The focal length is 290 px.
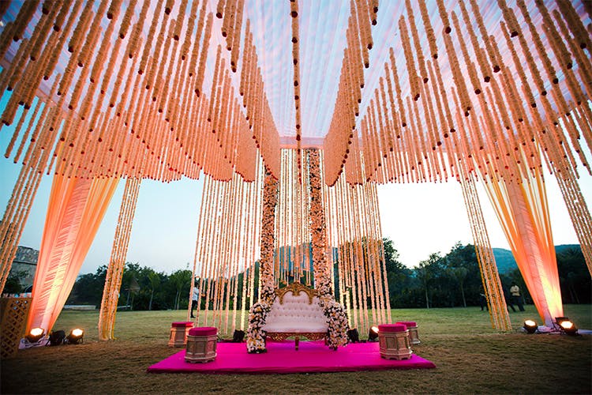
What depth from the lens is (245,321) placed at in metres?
9.59

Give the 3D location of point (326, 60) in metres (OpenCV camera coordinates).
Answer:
(0.45, -2.01, 4.19)

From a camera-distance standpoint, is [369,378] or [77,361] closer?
[369,378]

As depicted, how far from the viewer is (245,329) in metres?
7.81

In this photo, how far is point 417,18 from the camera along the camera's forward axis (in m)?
3.47

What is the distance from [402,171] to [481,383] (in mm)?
2630

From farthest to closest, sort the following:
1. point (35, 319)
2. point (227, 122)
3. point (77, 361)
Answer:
point (35, 319) > point (77, 361) > point (227, 122)

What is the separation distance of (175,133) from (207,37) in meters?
1.24

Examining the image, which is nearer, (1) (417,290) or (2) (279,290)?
(2) (279,290)

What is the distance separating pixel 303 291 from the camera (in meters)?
5.78

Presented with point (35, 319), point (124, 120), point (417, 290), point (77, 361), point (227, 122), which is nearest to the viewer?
point (124, 120)

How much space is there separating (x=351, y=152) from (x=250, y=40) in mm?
2920

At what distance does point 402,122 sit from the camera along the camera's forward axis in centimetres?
229

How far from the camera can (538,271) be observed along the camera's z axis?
6.25 m

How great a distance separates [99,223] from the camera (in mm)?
6020

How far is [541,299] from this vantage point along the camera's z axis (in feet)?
20.2

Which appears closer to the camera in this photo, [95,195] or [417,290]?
[95,195]

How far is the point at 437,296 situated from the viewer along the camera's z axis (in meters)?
19.8

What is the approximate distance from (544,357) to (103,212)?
322 inches

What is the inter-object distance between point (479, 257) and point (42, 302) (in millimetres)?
8997

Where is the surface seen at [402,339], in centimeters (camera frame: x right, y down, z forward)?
(155, 207, 417)

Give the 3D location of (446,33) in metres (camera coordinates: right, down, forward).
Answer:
(0.96, -1.04, 1.81)

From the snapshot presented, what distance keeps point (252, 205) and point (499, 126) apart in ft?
17.0
